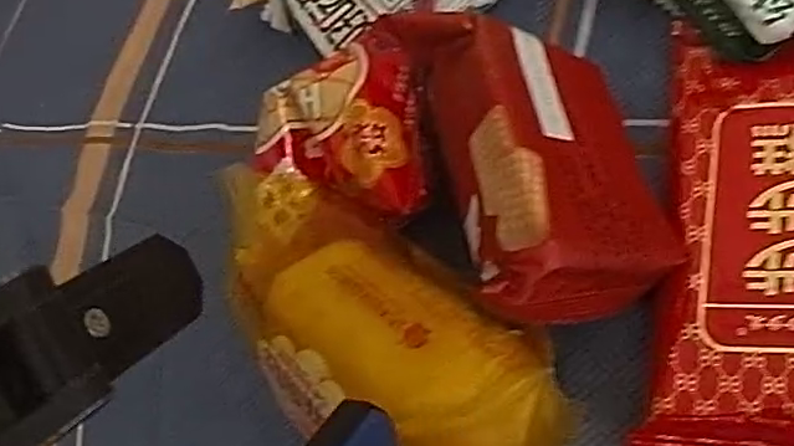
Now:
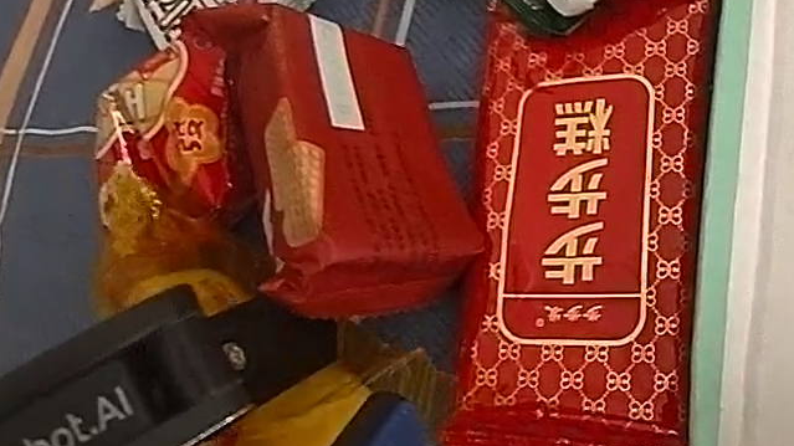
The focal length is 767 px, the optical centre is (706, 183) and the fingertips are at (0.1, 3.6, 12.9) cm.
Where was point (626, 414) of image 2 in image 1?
out of view
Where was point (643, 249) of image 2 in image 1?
out of view
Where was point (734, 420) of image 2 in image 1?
out of view
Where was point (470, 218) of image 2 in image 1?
[670, 230]
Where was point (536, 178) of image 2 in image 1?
[735, 195]
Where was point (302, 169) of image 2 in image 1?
[523, 175]
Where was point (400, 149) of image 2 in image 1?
[606, 161]
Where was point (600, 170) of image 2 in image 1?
out of view
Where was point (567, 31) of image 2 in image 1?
[761, 58]
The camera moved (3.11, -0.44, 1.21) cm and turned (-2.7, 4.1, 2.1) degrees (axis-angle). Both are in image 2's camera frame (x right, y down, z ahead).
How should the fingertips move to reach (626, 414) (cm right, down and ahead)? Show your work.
Match in image 1: out of view, so can't triangulate
Depth by eye ≈ 14.4 cm
Right of the camera ≈ -1.6 cm
Down from the camera ≈ 4.5 cm
From the fingertips = (right, down, depth) - fingertips = (-1.6, 4.5, 14.4) - (0.1, 3.6, 12.9) = (-1.7, 0.9, 1.5) cm
Is that point where the fingertips would close? maybe
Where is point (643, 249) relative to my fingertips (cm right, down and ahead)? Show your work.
Match in image 1: out of view, so can't triangulate
Depth by eye ≈ 15.4 cm
Right of the camera = (x - centre x) × depth / focal length = (643 - 706) × 15.4 / 767 = -1.3 cm
Down from the camera = (y - centre y) × depth / focal length = (249 - 183) × 15.4 / 767 = 1.3 cm
From the fingertips = (right, down, depth) - fingertips = (-1.3, 1.3, 15.4) - (0.1, 3.6, 12.9) = (-1.4, -2.3, 2.5) cm
Is that point where the fingertips would close? no
